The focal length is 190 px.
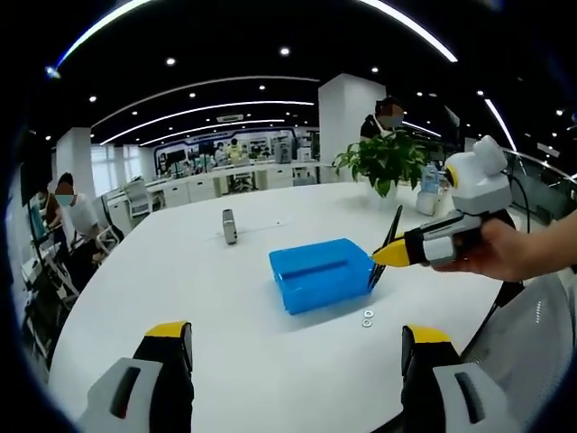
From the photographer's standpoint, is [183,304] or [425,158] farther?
[425,158]

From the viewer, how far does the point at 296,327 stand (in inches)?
9.98

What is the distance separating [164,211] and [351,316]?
3.545ft

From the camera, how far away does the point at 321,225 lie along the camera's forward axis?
1.942 ft

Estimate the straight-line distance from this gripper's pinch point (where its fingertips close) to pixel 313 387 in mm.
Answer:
130

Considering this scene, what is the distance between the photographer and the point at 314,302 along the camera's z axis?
0.28 meters

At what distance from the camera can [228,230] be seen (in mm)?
479

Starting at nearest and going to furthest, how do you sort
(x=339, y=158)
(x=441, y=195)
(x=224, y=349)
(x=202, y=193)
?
(x=224, y=349) < (x=441, y=195) < (x=339, y=158) < (x=202, y=193)

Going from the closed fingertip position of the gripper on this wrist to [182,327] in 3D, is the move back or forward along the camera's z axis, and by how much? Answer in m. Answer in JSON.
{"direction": "back", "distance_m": 0.033}

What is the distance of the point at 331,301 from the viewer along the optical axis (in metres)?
0.29

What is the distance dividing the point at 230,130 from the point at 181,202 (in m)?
3.54

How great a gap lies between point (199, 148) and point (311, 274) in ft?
18.60

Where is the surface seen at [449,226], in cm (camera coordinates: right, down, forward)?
(15.2, -0.7, 14.9)

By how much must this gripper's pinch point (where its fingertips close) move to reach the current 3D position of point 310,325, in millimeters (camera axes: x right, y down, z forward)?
(13, 77, 141)

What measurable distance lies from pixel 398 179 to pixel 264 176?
245.8 centimetres

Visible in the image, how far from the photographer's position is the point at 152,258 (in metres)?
0.43

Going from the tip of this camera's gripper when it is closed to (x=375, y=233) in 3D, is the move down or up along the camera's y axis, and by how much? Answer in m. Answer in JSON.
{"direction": "up", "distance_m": 0.059}

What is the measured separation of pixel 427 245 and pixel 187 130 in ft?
20.15

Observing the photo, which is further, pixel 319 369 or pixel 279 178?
pixel 279 178

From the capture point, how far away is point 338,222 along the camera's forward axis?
2.002 ft

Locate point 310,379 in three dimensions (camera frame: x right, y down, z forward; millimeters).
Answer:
(13, 172, 176)

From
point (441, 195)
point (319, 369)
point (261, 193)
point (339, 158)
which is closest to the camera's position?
point (319, 369)

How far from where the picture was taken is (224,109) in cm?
415.0

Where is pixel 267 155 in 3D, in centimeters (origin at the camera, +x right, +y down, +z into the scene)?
(-94.7, -230.8, 525.5)

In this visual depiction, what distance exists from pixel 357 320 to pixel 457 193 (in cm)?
22.2

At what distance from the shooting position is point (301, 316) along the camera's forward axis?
0.898 ft

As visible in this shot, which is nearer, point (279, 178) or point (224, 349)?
point (224, 349)
